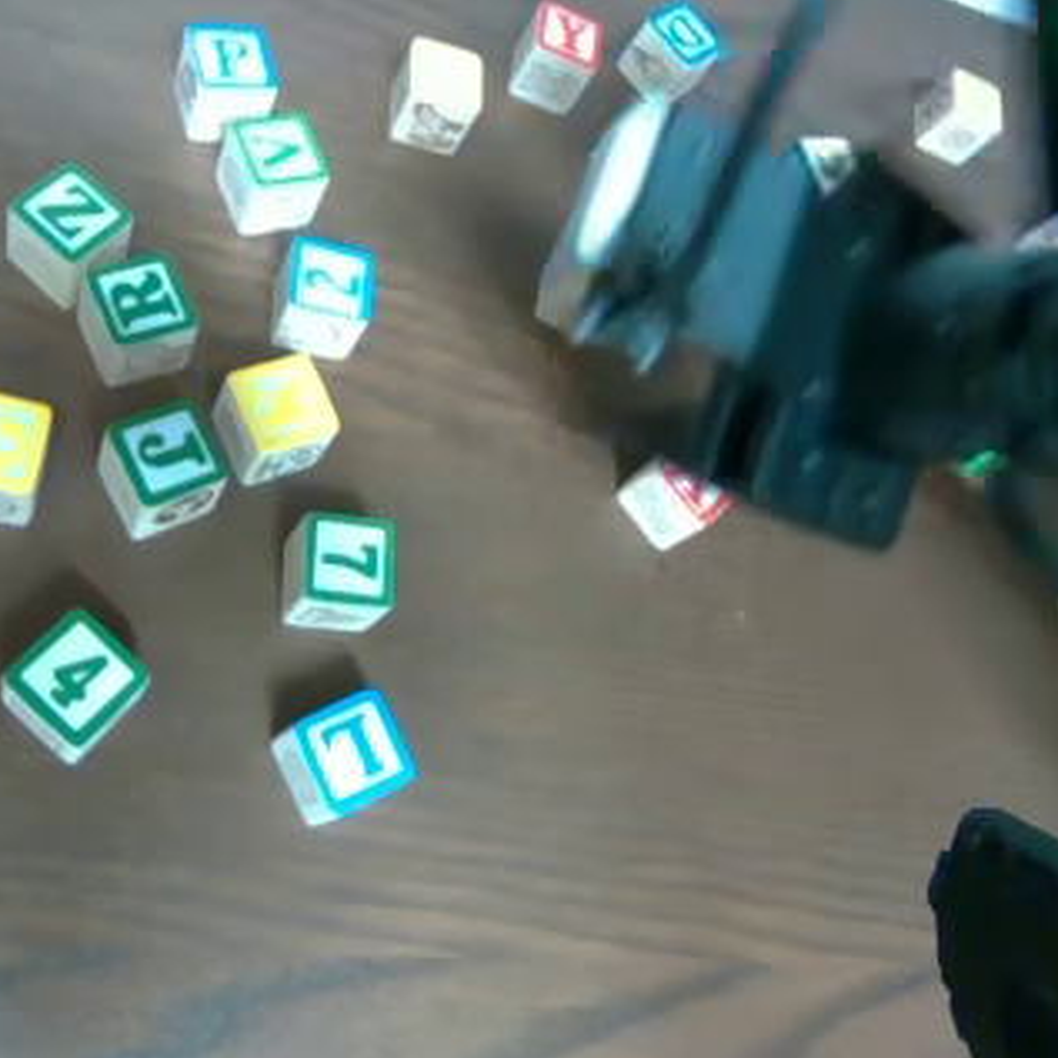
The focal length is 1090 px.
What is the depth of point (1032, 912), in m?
0.081
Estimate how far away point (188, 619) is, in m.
0.355
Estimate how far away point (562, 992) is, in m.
0.352
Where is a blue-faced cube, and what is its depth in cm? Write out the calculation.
Pixel: (325, 278)
Edge pixels: (277, 286), (371, 310)
Span in pixels = sqrt((371 - 277)^2 + (310 - 286)^2) = 97 px
Real span: about 3.4 cm
Depth = focal length * real span / span in pixels = 1090 * 3.4 / 97 = 38.2 cm
